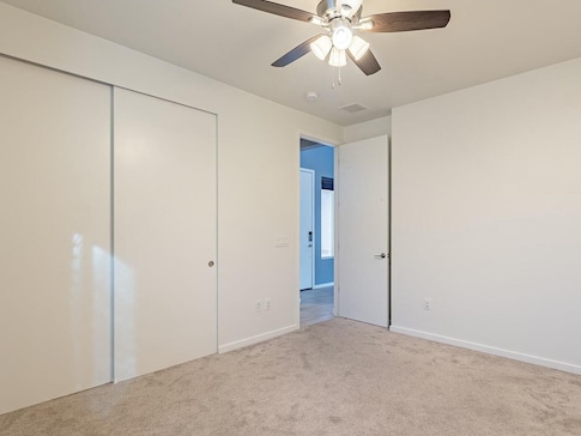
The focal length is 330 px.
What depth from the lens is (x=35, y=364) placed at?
2472 mm

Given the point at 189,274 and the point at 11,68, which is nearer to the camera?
the point at 11,68

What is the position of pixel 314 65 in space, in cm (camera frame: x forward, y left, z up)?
(292, -22, 133)

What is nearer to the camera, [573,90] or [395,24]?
[395,24]

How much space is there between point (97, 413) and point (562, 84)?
4395 millimetres

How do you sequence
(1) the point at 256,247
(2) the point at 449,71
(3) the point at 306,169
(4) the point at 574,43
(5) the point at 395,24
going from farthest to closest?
1. (3) the point at 306,169
2. (1) the point at 256,247
3. (2) the point at 449,71
4. (4) the point at 574,43
5. (5) the point at 395,24

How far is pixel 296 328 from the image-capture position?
4.01 m

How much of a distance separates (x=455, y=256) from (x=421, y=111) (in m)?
1.67

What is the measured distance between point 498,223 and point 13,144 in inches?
155

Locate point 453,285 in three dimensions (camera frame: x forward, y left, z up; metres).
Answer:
(3.33, -1.73, -0.72)

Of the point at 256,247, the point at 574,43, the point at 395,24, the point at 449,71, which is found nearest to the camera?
the point at 395,24

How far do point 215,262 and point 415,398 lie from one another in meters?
2.14

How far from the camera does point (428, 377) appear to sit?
261 cm

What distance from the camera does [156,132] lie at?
304cm

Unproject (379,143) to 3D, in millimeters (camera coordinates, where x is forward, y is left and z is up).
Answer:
(4088, -1127, 938)

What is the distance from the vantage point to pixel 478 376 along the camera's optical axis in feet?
8.46

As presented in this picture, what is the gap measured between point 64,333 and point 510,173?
3960 mm

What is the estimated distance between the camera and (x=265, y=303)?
373 centimetres

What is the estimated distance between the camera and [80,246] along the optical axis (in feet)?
8.74

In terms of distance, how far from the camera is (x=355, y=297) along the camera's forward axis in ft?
14.2

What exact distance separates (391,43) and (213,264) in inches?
98.3

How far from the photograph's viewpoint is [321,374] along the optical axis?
9.07 feet

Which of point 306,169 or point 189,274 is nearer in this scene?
point 189,274
